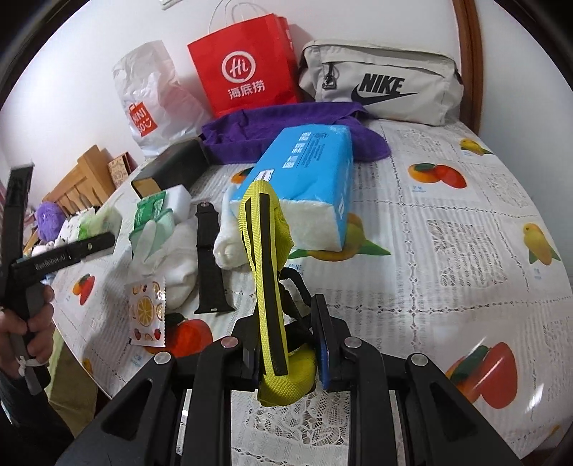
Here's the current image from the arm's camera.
Prompt: How far off is the grey Nike bag at pixel (383,85) from whoever took this picture? Measure in cm. Number only.
Response: 32.5

Prompt: Roughly how far is the grey Nike bag at pixel (383,85) from the fruit-print sachet at pixel (147,311) in the actual scene? Measure in cm. Number only.
Response: 51.5

Prompt: Hey, which is nearer the camera, pixel (380,139) or the blue tissue pack at pixel (308,179)?
Response: blue tissue pack at pixel (308,179)

